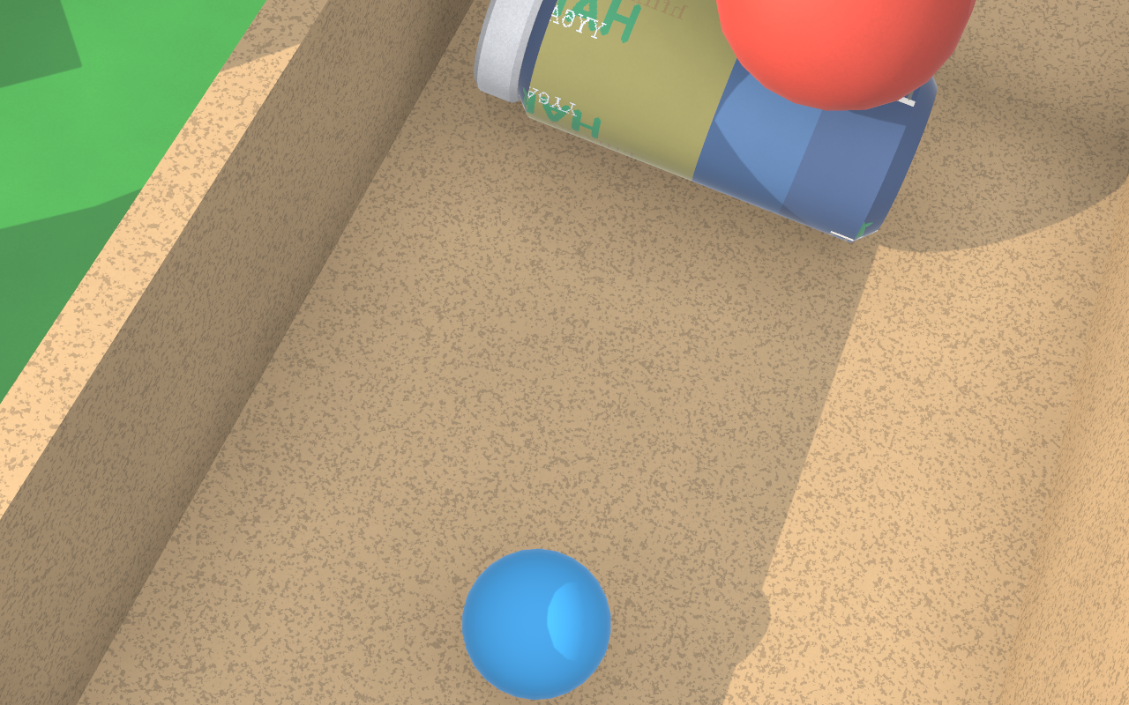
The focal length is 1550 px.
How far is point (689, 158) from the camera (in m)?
0.483
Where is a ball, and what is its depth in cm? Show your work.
Location: (536, 624)
Edges: (462, 624), (610, 624)
Size in pixels = 610 - 462 = 148 px
Actual size: about 3.9 cm
Depth = focal length * actual size / size in pixels = 1550 * 3.9 / 148 = 40.8 cm
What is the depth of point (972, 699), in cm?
44.1
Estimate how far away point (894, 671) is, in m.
0.443
